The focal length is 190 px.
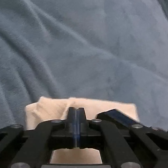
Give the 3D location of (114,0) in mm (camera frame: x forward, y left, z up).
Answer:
(365, -66, 177)

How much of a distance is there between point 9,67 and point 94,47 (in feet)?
0.451

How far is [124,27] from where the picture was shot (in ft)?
1.107

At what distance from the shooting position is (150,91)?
30.2cm

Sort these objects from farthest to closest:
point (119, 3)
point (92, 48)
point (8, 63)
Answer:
point (119, 3) > point (92, 48) > point (8, 63)

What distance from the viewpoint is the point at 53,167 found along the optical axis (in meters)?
0.063

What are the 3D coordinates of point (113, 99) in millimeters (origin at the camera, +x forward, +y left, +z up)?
(246, -39, -20)

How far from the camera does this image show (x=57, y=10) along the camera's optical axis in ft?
0.805

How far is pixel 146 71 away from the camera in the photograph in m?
0.324

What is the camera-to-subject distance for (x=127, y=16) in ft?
1.192

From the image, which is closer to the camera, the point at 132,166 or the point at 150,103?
the point at 132,166

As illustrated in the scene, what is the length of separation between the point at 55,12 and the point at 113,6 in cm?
15.6

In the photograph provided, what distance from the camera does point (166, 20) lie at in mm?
518

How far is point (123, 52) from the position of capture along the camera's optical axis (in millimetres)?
305

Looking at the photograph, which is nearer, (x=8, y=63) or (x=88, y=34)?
(x=8, y=63)

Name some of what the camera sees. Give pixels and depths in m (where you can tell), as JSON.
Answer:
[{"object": "cream cloth", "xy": [123, 107]}, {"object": "blue blanket", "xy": [25, 6], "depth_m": 0.207}]

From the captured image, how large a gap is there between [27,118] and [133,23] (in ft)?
0.981

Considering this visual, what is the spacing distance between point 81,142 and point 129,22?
0.316 m
